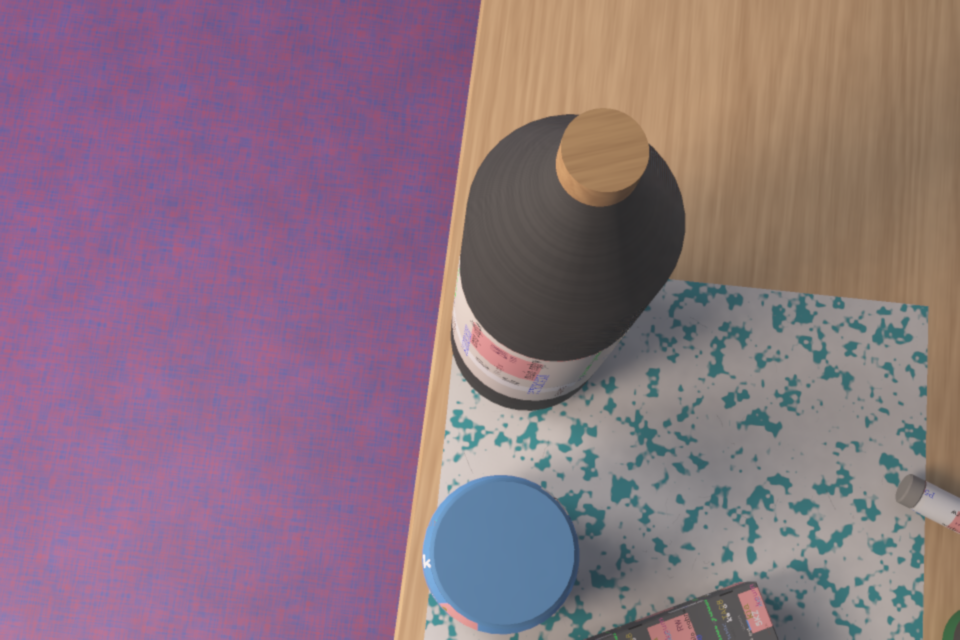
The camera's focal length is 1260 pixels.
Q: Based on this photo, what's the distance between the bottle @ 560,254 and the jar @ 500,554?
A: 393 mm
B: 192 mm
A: B
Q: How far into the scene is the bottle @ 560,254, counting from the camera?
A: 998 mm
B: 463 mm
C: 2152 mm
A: B
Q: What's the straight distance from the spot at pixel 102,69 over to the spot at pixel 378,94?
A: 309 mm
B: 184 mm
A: A
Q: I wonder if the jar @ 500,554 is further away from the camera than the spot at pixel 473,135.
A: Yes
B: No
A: B
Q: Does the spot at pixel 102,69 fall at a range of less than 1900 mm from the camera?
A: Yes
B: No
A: A
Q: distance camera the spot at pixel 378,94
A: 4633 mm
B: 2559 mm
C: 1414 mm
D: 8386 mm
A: C
